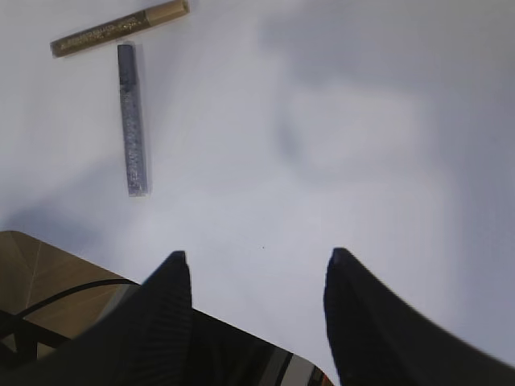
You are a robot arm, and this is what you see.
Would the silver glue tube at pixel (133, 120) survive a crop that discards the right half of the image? yes
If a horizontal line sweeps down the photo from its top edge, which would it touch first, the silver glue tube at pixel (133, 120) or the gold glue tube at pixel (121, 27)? the gold glue tube
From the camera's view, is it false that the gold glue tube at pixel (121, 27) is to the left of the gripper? no
